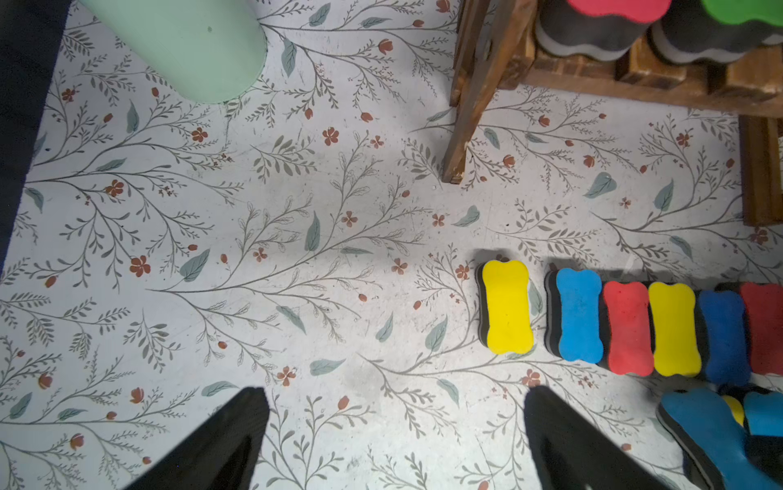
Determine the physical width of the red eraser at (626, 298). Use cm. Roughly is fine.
3 centimeters
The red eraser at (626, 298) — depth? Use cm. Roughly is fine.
23 centimeters
